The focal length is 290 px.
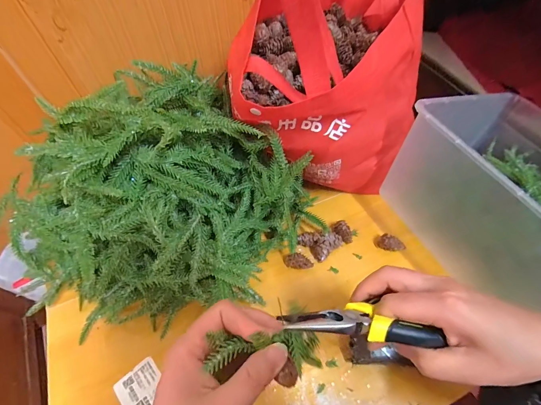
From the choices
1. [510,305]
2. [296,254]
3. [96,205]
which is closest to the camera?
[510,305]

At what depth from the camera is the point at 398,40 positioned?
0.319m

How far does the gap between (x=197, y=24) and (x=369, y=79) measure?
13.66 inches

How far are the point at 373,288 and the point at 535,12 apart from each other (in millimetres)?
587

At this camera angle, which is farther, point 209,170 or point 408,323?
point 209,170

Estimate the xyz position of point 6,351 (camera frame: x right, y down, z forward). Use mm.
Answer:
(-577, 326, 631)

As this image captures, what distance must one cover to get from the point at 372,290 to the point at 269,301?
178 millimetres

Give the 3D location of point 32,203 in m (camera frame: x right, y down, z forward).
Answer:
(-0.282, 0.001, 0.344)

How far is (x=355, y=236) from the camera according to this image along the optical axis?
44.2 cm

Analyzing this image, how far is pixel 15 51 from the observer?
419 mm

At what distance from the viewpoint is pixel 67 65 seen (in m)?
0.462

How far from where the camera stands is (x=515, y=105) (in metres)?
0.483

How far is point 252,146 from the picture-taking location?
1.092 feet

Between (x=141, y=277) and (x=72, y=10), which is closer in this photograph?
(x=141, y=277)

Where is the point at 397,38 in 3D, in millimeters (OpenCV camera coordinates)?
(138, -180, 316)

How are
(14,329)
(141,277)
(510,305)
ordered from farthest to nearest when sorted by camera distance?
(14,329) > (141,277) > (510,305)

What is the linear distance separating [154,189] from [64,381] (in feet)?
0.831

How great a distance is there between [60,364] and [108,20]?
480 millimetres

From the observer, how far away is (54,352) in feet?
1.153

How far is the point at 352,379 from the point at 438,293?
0.194m

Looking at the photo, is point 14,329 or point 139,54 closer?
point 139,54

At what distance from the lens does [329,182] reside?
1.400ft

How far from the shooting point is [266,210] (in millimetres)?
399
